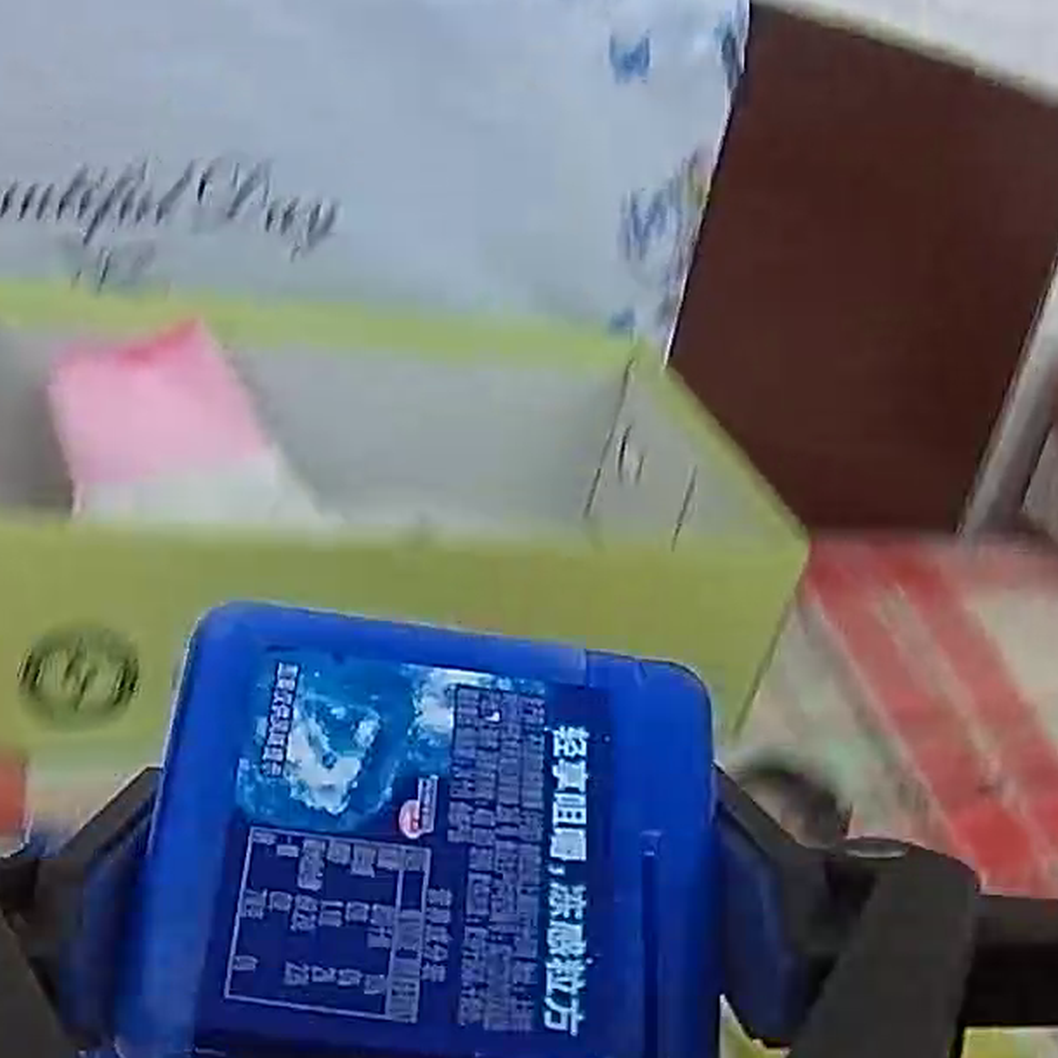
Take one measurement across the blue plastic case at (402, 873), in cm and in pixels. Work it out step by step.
True span ≈ 5.3 cm
Endpoints: (151, 835), (715, 922)
Span in the image = √((715 − 151)² + (922 − 835)²) = 571 px
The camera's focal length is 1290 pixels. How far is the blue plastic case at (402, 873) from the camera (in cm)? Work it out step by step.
Distance = focal length × true span ÷ span in the image = 1290 × 5.3 ÷ 571 = 12.0 cm
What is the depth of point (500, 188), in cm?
49.8
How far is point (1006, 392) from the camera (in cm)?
62.2
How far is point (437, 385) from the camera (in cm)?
52.4
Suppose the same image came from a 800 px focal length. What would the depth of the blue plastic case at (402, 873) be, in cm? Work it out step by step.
Distance = focal length × true span ÷ span in the image = 800 × 5.3 ÷ 571 = 7.4 cm
